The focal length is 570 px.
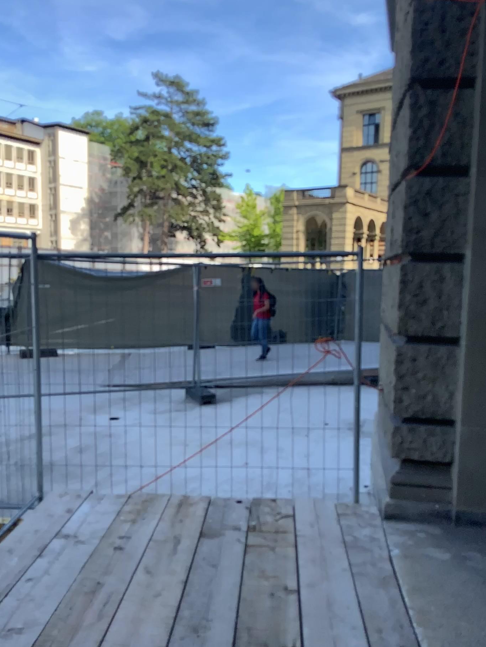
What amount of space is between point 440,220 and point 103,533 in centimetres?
272

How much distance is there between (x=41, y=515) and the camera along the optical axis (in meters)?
3.54

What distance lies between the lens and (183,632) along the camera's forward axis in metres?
2.44

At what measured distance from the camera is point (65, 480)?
4.11m

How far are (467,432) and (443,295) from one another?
0.82 metres

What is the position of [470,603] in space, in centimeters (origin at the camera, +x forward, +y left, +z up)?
(266, -107, -131)

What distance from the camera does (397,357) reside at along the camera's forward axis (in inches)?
139

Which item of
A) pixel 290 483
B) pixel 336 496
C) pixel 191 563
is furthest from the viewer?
pixel 290 483

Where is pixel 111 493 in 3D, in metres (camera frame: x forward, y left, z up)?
(3.88, 0.90, -1.17)

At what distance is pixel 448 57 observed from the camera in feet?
10.8

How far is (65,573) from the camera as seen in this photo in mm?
2886

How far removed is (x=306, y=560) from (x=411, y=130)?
2564 mm

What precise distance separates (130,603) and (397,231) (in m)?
2.53

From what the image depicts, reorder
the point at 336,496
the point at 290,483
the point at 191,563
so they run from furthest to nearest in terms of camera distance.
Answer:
the point at 290,483
the point at 336,496
the point at 191,563

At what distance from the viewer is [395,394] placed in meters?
3.56

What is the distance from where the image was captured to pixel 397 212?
3477mm

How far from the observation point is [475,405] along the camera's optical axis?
3295 millimetres

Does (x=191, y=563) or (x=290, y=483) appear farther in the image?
(x=290, y=483)

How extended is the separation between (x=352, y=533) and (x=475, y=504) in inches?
30.5

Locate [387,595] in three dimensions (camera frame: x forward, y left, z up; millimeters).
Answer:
(2725, -694, -1309)

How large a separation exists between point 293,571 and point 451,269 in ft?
6.39
